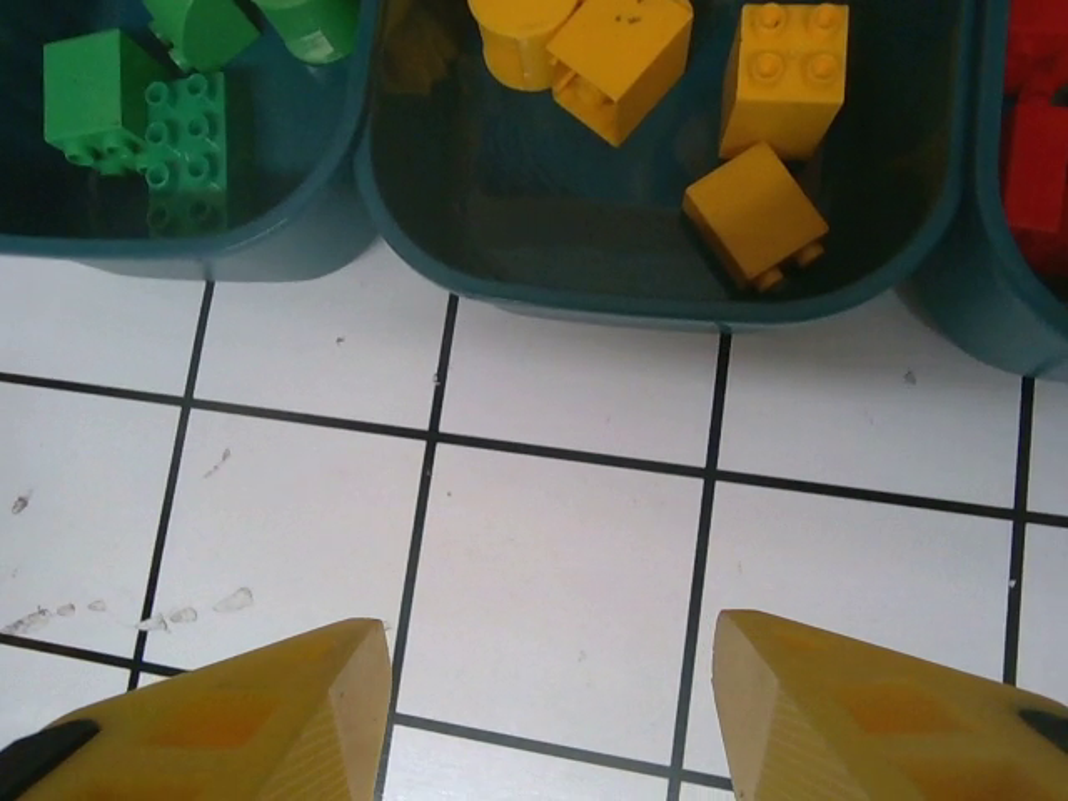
Q1. Which way would a fan aimed from the green brick located at column 97, row 74 at the yellow-orange brick located at column 621, row 50 push the air, left or right as seen by the camera?
A1. right

Q2. From the camera's view, does putting your hand on the right side of the green brick located at column 97, row 74 and pushing move the green brick located at column 97, row 74 toward the yellow brick located at column 746, row 207?
A2. no

